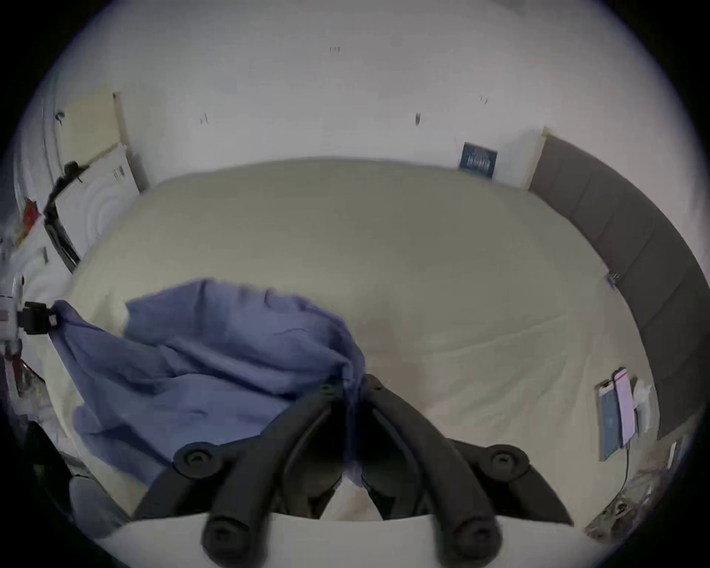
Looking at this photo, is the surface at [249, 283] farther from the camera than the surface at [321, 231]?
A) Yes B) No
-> B)
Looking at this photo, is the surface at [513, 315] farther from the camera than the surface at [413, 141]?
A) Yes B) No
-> B)
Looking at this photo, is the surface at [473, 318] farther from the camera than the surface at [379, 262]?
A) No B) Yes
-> A)
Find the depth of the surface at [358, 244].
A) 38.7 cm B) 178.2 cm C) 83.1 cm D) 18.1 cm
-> A)
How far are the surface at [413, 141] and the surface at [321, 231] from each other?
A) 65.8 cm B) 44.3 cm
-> A)
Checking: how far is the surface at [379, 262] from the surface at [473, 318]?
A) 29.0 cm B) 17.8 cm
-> B)
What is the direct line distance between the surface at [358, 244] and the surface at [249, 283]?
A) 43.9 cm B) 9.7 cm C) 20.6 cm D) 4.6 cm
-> C)
